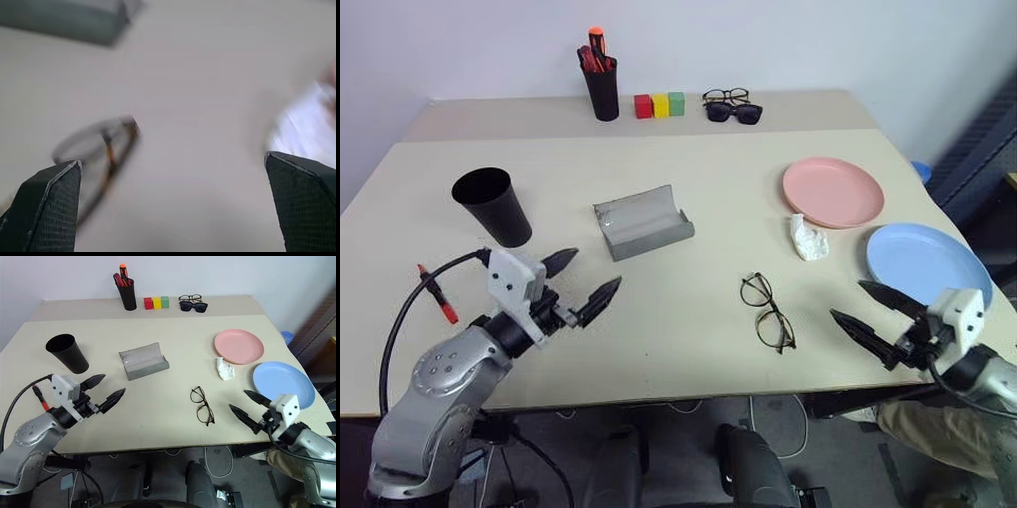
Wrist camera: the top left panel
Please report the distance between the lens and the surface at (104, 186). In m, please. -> 0.211 m from the camera.
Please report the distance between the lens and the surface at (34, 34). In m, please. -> 0.352 m from the camera.
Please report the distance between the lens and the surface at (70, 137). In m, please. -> 0.240 m from the camera.
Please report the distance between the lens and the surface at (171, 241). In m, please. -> 0.181 m from the camera.
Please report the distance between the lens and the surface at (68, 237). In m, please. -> 0.084 m from the camera.
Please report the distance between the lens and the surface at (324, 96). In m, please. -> 0.268 m from the camera.
